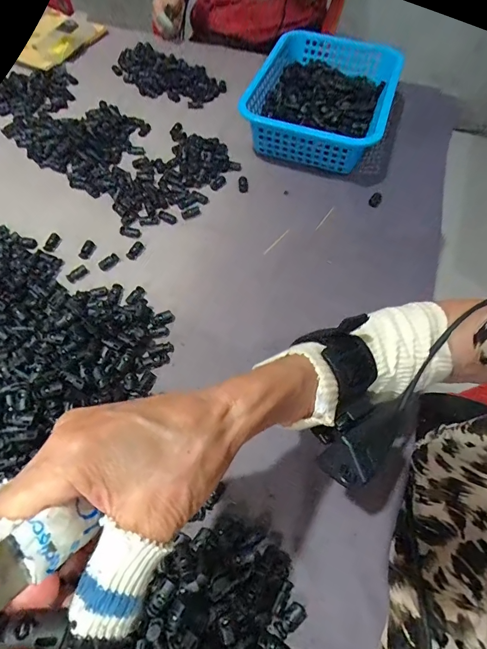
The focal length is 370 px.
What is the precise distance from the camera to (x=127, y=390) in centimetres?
40.4

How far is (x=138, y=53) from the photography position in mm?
756

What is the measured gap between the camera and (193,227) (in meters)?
0.544

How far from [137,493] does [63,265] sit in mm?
428

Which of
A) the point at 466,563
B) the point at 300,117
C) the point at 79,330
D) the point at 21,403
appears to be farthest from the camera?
the point at 300,117

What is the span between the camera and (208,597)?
30.4 cm

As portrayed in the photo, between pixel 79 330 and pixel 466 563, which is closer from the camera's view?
pixel 466 563

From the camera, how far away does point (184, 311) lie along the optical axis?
1.543 feet

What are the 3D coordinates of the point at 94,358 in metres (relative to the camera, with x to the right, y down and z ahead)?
(-0.163, 0.037, 0.402)

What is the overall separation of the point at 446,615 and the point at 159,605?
221 millimetres

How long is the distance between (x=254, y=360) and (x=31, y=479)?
306 millimetres

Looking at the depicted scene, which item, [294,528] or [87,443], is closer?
[87,443]

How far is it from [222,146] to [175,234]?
7.63 inches

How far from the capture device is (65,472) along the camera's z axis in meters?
0.142

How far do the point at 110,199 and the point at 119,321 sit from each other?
0.741 feet

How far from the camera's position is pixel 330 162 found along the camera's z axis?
0.589m

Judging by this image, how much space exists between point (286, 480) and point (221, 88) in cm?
70.3

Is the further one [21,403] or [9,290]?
[9,290]

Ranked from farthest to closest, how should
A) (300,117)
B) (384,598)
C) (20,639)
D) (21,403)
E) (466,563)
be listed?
(300,117)
(21,403)
(384,598)
(466,563)
(20,639)

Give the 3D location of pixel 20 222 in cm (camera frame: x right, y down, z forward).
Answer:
(-32.4, -14.8, 53.7)

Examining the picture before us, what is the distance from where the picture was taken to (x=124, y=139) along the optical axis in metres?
0.620

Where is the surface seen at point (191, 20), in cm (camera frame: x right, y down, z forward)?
(-14.1, -82.7, 100.3)

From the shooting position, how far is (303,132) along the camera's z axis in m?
0.551
